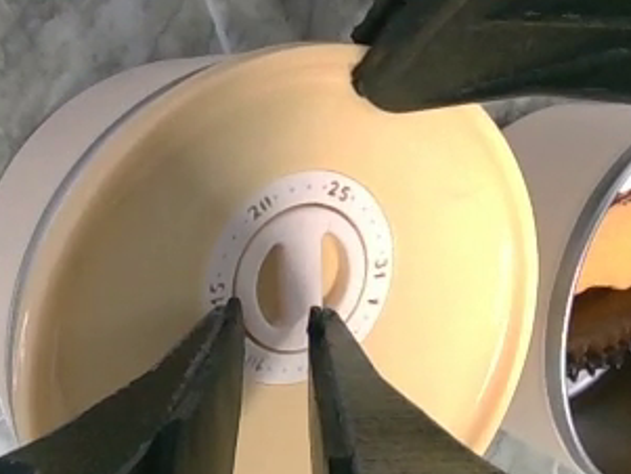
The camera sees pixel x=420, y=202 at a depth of 16.9 cm.
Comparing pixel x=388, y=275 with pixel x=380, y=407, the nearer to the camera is pixel x=380, y=407.
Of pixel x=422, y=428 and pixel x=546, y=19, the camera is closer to pixel x=422, y=428.
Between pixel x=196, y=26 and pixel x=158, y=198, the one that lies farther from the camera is pixel x=196, y=26.
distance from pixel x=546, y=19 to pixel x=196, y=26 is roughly 11.5 cm
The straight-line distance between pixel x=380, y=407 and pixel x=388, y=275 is 7.5 cm.
